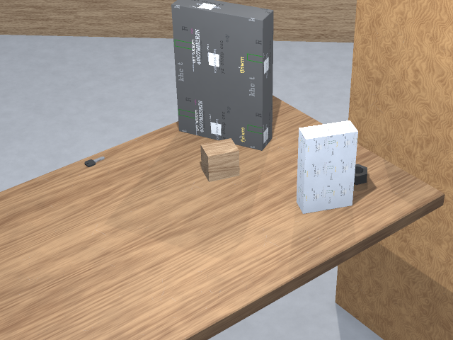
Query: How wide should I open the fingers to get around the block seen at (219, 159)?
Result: Around 0.08 m across.
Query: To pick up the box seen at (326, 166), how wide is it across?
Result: I'd say 0.10 m.
